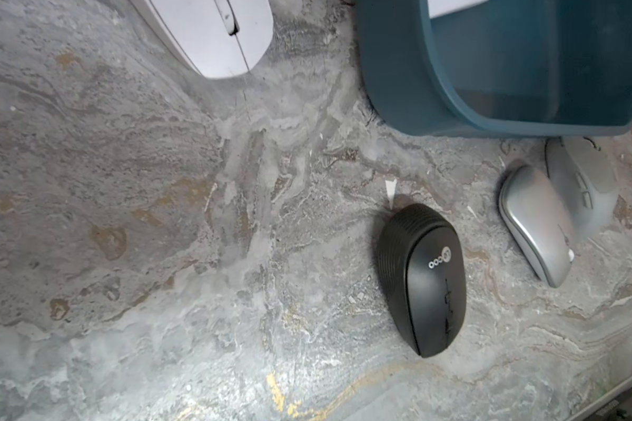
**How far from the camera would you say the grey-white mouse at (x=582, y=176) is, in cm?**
29.8 centimetres

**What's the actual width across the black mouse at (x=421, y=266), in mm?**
54 millimetres

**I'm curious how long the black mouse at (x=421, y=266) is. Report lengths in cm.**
9.2 centimetres

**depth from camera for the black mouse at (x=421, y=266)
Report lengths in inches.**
8.3 inches

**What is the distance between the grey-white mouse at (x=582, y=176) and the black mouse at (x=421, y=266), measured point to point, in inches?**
7.7 inches

